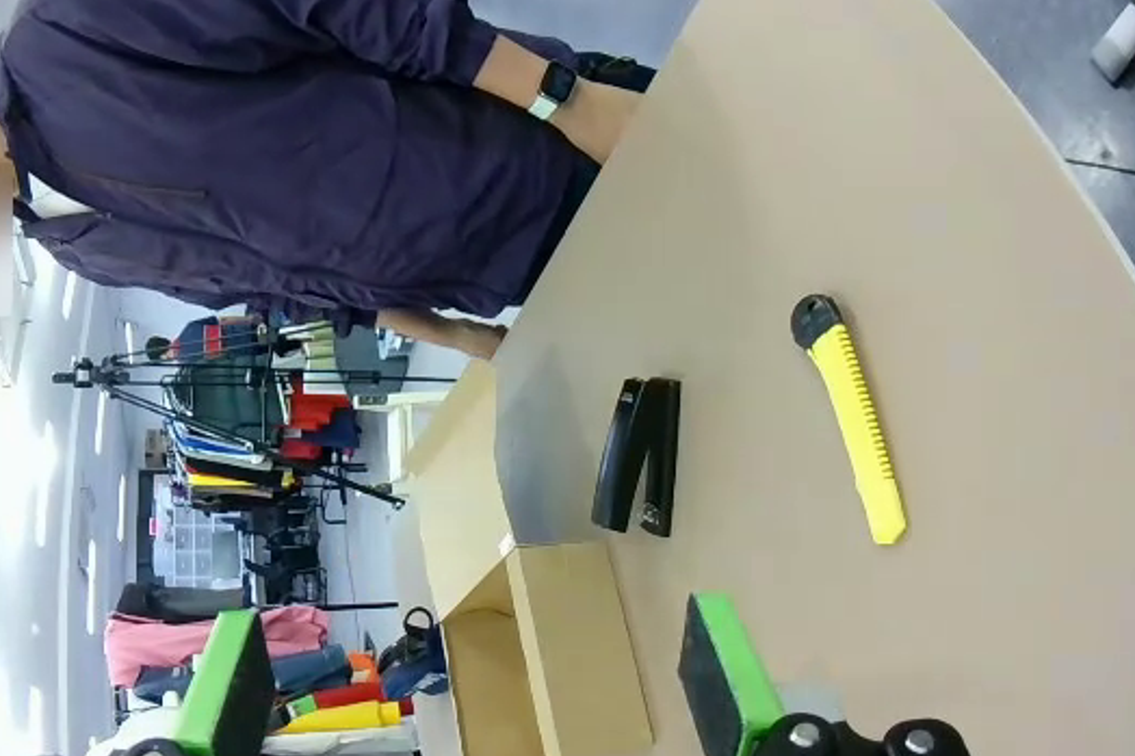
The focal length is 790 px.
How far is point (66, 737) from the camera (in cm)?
511.8
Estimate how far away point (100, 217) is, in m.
0.765
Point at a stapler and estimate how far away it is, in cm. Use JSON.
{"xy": [640, 455], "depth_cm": 55.8}
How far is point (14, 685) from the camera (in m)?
4.123
